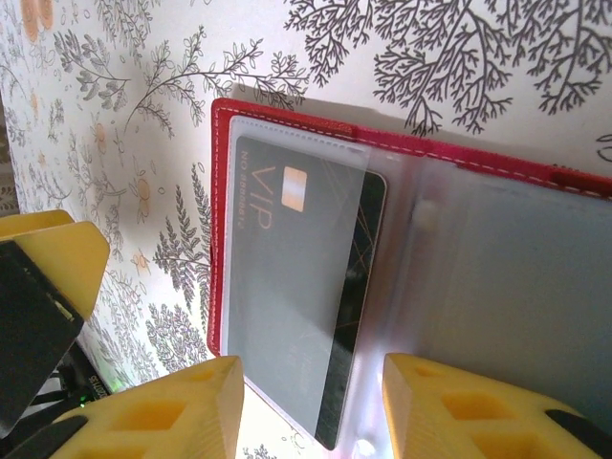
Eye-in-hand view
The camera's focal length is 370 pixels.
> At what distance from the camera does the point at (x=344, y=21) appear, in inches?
3.6 in
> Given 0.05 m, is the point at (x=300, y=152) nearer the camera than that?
nope
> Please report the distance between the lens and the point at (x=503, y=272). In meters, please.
0.075 m
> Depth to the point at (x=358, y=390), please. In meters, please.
0.105 m
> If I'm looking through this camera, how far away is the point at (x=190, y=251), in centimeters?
16.8 cm
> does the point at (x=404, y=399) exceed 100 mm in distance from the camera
nope
